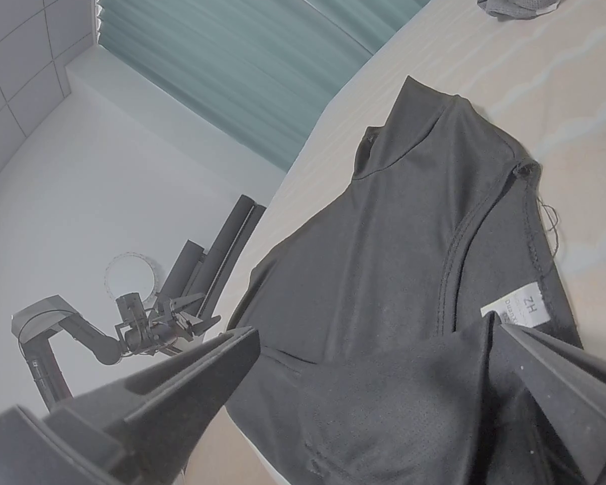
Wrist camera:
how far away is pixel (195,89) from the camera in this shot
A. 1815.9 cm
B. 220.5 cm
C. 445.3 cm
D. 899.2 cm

B

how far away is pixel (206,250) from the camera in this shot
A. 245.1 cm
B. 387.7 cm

A

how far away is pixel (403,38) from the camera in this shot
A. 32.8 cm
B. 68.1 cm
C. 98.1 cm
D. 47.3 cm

B

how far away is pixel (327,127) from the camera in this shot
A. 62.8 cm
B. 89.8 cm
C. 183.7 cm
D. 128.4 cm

B

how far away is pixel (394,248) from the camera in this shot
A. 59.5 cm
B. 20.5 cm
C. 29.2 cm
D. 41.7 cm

B

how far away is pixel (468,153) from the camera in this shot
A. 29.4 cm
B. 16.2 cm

B

